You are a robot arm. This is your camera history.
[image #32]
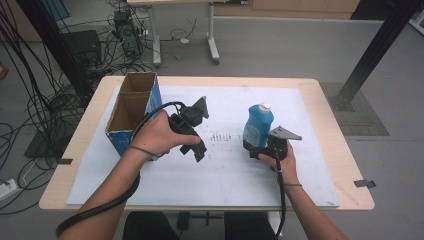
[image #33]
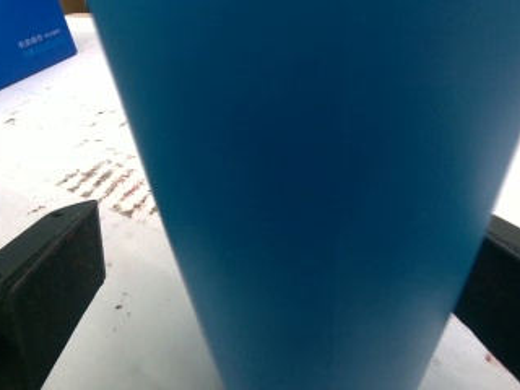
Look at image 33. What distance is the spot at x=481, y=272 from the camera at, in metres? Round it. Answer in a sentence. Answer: Looking through the camera, the spot at x=481, y=272 is about 0.08 m away.
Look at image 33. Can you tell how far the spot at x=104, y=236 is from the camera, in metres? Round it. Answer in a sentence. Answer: The spot at x=104, y=236 appears at a camera distance of 0.15 m.
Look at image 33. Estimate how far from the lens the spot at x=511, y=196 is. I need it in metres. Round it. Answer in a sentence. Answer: Relative to the camera, the spot at x=511, y=196 sits at a depth of 0.15 m.
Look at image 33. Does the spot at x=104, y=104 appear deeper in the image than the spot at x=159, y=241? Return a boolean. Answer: true
